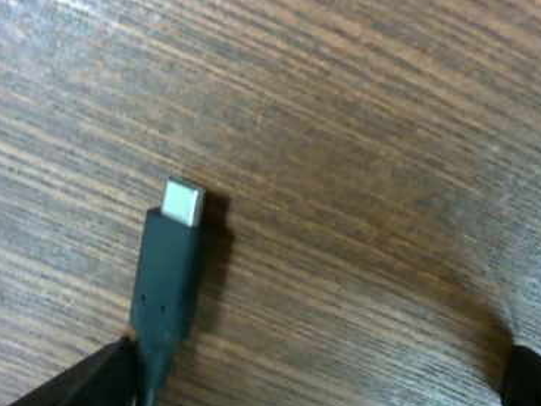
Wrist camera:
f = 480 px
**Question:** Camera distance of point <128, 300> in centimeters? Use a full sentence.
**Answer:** The z-distance from the camera to point <128, 300> is 9.7 cm.

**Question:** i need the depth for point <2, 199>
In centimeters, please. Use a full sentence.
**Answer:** The depth of point <2, 199> is 9.3 cm.

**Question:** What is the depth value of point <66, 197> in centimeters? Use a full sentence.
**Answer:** Measured from the camera, point <66, 197> is 9.2 cm away.

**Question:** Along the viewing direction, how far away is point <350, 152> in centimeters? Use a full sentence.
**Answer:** Point <350, 152> is at a depth of 8.4 cm.

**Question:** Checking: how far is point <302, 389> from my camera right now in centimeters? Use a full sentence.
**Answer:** Point <302, 389> is at a depth of 9.8 cm.

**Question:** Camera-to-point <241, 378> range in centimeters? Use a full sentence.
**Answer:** Point <241, 378> is at a depth of 9.9 cm.

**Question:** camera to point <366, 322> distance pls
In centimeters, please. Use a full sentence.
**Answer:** Point <366, 322> appears at a camera distance of 9.3 cm.

